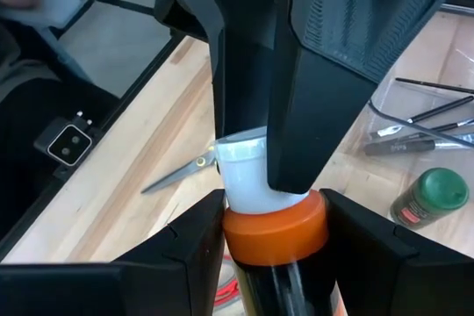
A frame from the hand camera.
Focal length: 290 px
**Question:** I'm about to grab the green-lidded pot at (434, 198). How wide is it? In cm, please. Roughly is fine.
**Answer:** 4 centimetres

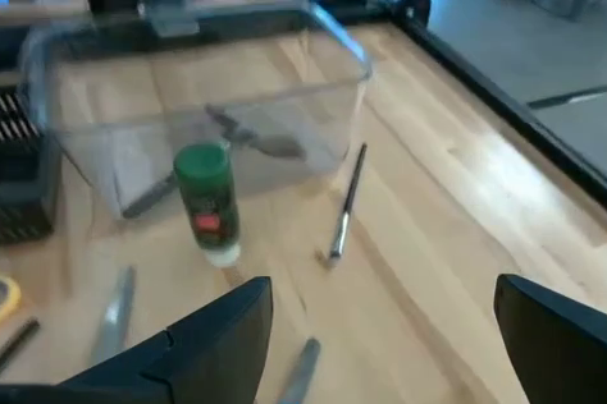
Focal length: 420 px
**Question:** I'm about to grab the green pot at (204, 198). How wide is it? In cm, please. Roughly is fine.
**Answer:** 3 centimetres

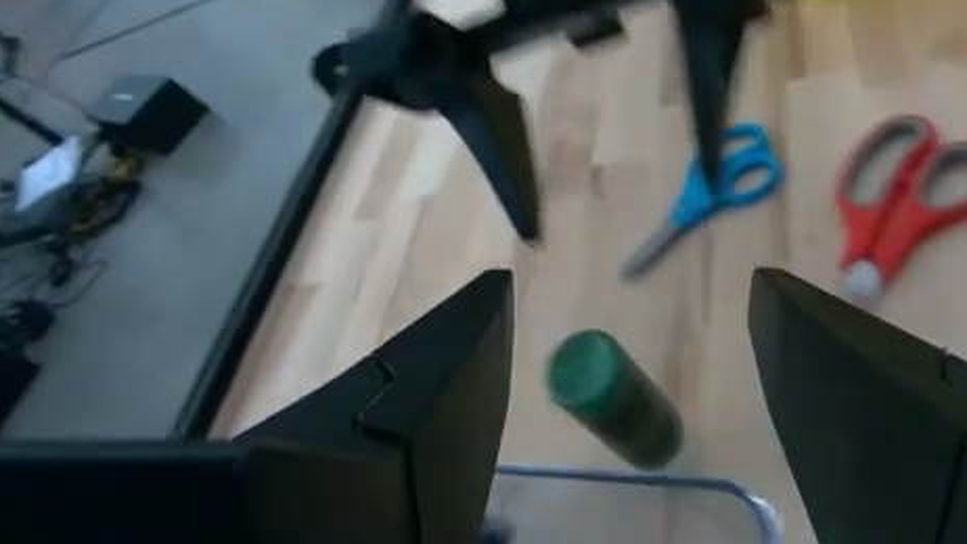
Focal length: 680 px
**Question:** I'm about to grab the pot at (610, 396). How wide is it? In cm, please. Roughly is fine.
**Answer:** 3 centimetres

